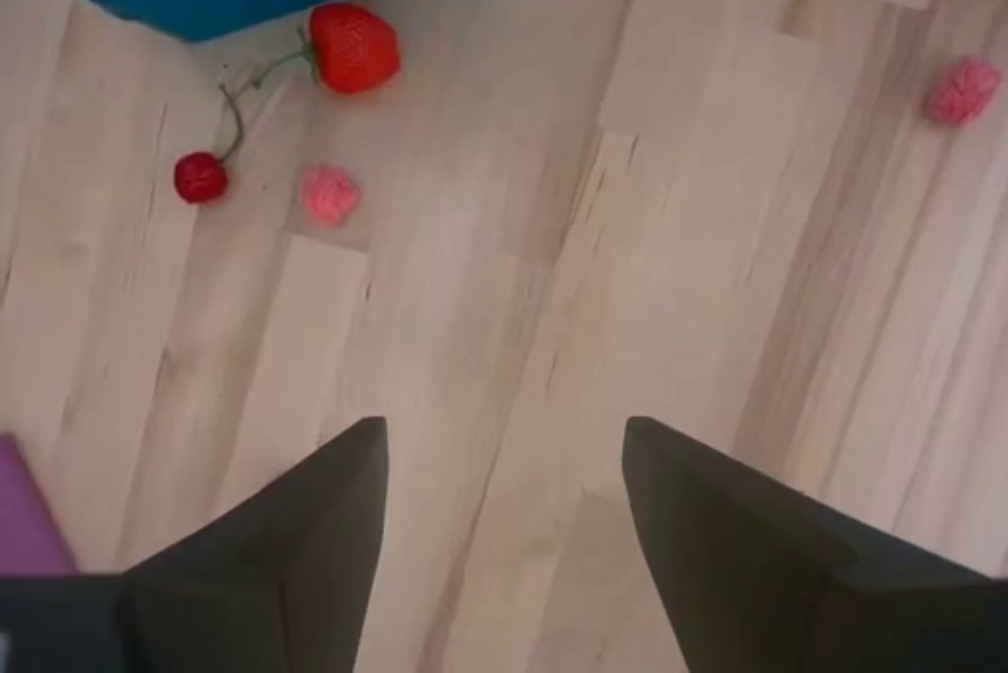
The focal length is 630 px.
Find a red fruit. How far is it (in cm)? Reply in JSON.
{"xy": [351, 33], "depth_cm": 28.2}
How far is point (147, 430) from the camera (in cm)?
33.8
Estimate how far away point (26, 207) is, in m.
0.330
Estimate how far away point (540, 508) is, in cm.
33.1
